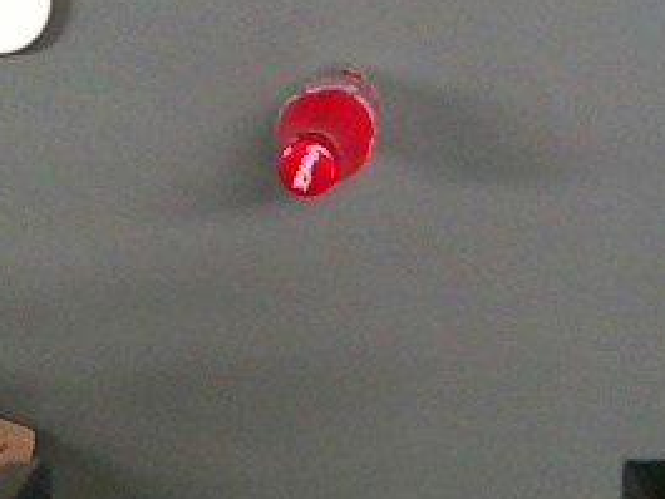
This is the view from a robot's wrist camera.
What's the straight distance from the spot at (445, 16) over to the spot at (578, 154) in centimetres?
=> 12.0
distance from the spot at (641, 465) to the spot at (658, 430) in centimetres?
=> 54.7
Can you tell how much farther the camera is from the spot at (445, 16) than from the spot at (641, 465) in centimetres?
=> 43.9
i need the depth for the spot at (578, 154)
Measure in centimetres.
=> 59.2
